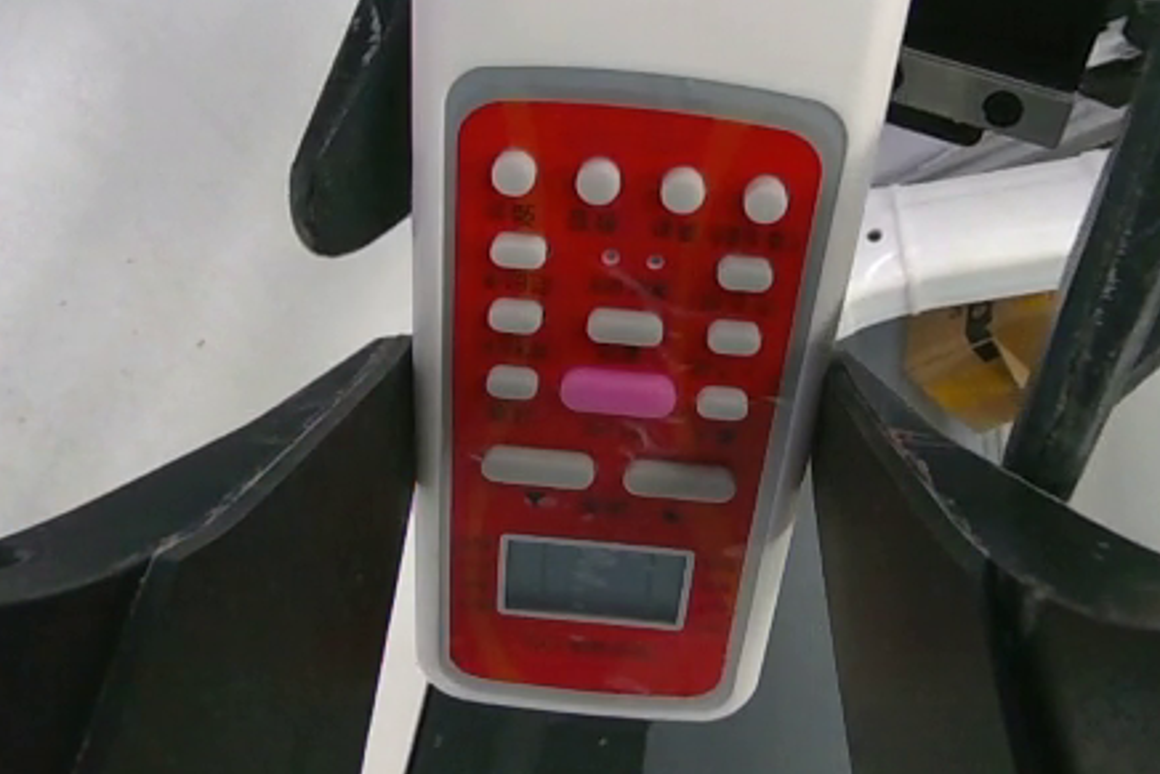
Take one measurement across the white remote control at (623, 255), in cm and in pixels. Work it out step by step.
Actual span ≈ 5.2 cm
Edge pixels: (416, 255), (852, 255)
Apparent span = 852 − 416 = 436 px
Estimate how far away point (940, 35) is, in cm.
16.0
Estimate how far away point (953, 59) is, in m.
0.161
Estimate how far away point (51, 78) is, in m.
0.398
